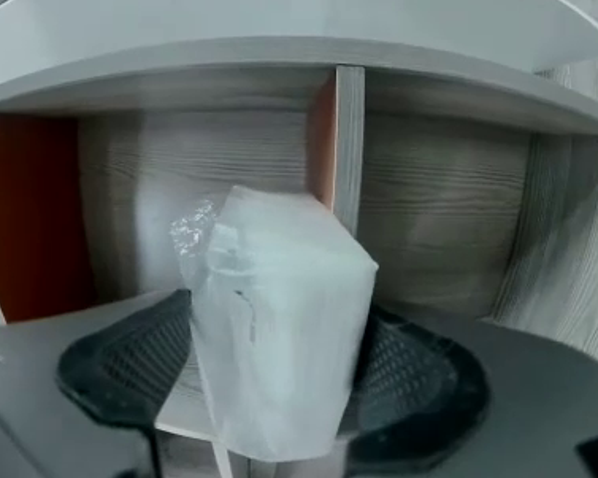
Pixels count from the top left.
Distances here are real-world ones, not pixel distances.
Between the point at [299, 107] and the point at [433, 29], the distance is 18.2 cm.
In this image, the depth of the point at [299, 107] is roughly 17.7 cm.
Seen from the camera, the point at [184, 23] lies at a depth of 15.3 cm.
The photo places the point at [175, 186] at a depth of 22.0 cm.
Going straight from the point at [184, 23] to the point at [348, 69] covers 20.4 cm.
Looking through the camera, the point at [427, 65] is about 7.8 cm away.
